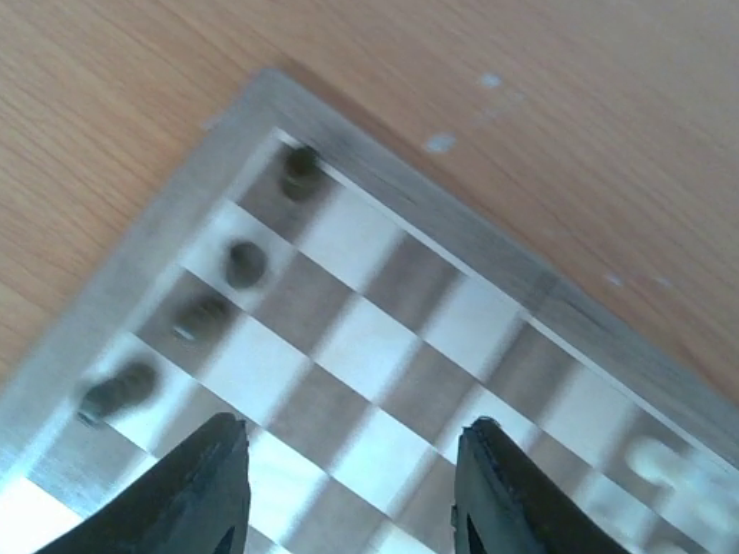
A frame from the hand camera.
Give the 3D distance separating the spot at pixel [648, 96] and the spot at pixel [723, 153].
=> 4.6 cm.
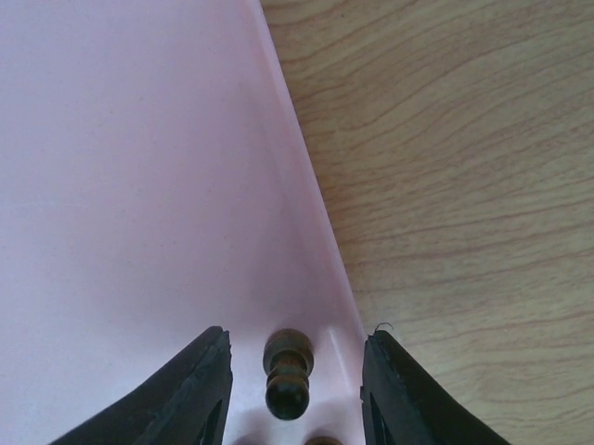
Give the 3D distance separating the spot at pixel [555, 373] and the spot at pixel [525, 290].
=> 3.1 cm.
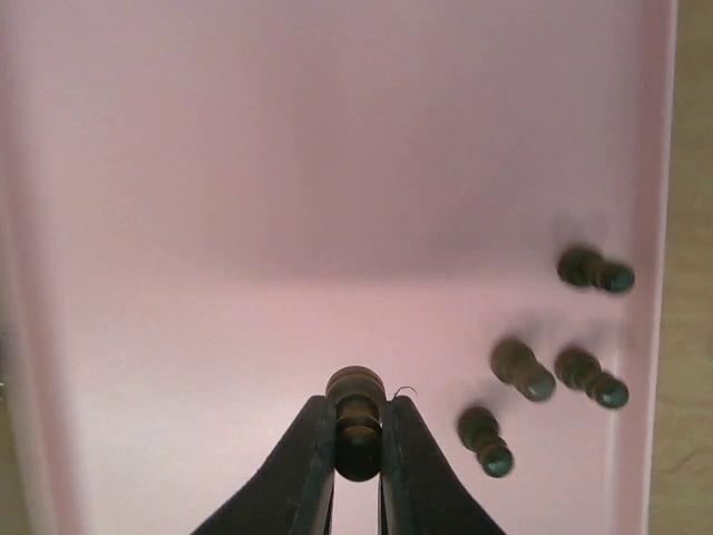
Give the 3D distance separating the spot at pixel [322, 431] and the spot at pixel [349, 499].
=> 11.8 cm.
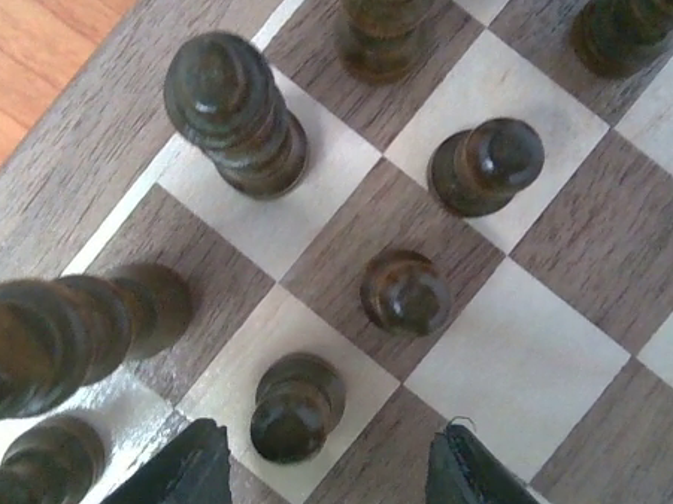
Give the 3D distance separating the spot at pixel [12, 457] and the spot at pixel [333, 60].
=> 8.8 cm.
